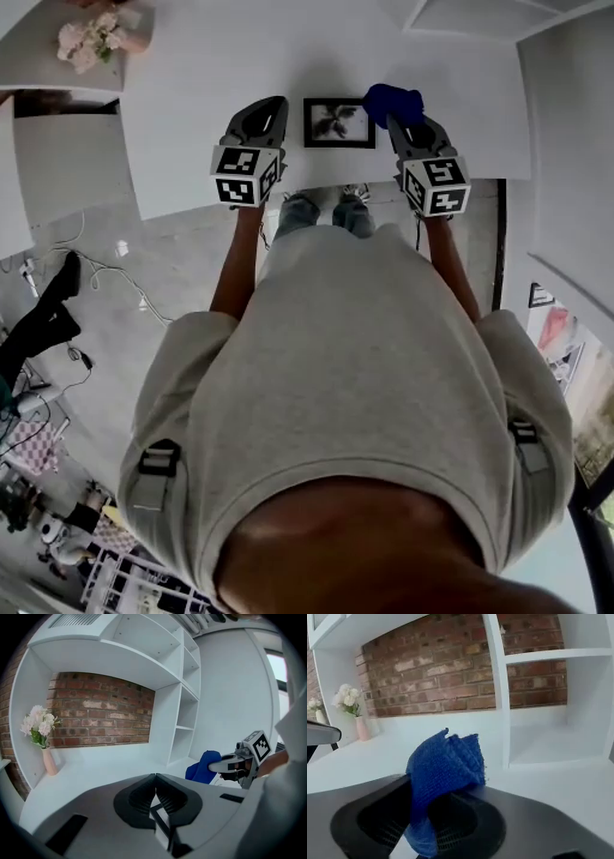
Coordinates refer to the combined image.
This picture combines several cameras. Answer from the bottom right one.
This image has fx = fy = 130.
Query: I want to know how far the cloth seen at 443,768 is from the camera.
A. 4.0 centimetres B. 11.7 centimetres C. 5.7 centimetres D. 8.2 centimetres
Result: D
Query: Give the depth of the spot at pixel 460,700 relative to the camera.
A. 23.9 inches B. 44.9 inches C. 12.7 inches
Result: A
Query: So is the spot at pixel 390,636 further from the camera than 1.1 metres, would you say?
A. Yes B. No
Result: B
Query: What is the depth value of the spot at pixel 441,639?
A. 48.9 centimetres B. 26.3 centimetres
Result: A
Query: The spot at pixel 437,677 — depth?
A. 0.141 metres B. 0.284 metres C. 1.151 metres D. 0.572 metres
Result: D
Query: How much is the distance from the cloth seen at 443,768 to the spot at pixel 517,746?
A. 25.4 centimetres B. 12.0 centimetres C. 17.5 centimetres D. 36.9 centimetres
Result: D
